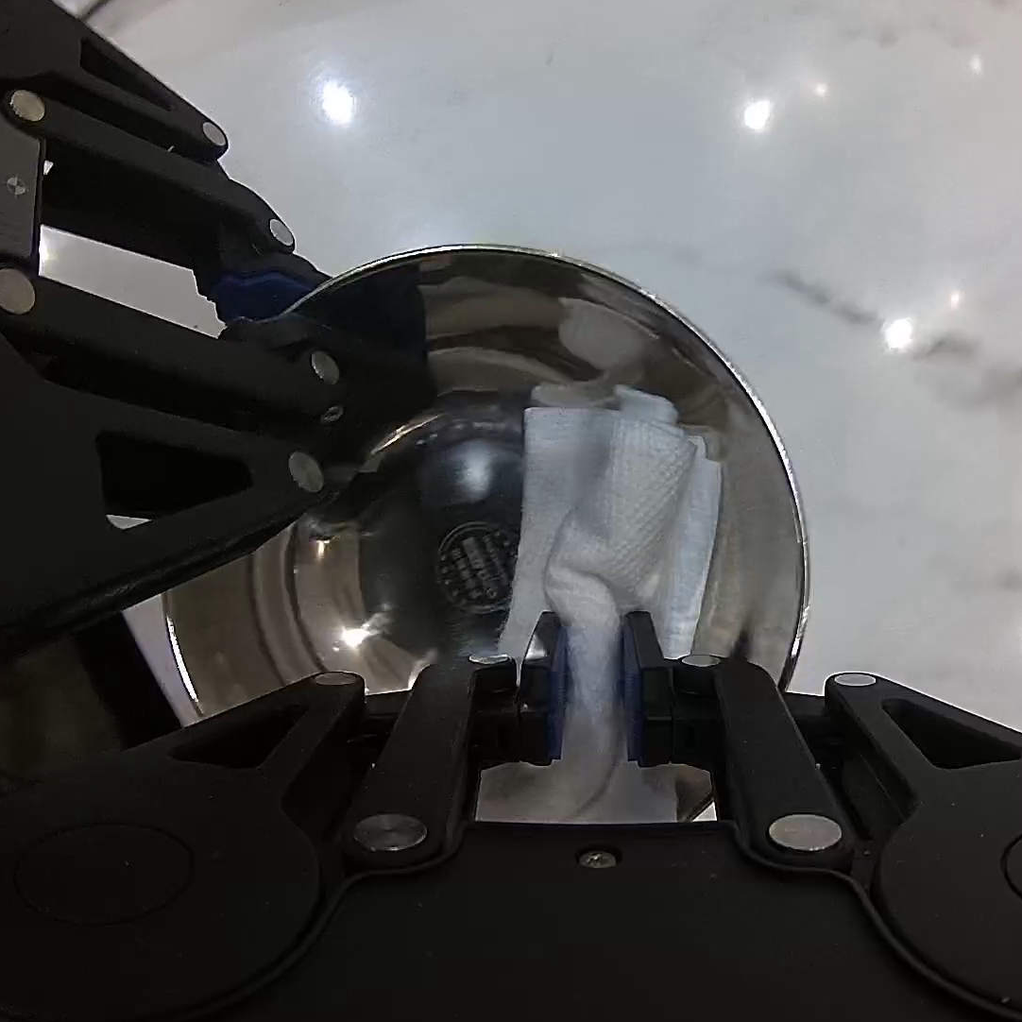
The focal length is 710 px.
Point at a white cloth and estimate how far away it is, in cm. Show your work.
Location: (621, 492)
Edges: (511, 598), (696, 620)
Size in pixels = sqrt((696 - 511)^2 + (620 - 598)^2) = 186 px
Real size: about 3.9 cm
Depth = focal length * real size / size in pixels = 710 * 3.9 / 186 = 14.9 cm
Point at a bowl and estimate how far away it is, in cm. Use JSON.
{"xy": [391, 577], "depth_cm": 16.7}
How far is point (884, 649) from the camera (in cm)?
20.8
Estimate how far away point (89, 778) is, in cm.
5.4
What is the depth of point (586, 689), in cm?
12.7
